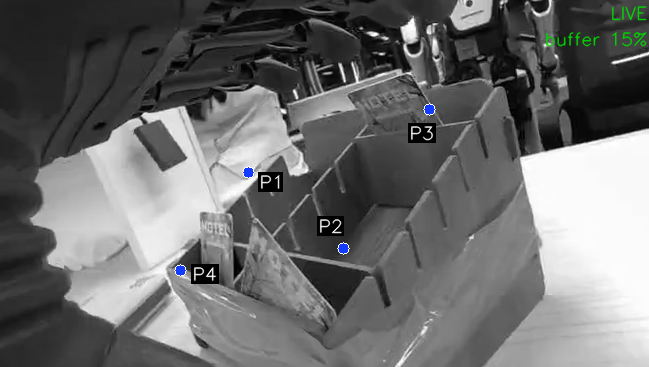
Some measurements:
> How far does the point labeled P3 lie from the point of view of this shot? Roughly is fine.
230 mm.
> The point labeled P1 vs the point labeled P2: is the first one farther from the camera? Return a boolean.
True
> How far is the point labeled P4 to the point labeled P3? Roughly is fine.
193 mm.
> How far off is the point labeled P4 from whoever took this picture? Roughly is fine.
288 mm.
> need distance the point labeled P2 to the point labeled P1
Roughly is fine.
604 mm.
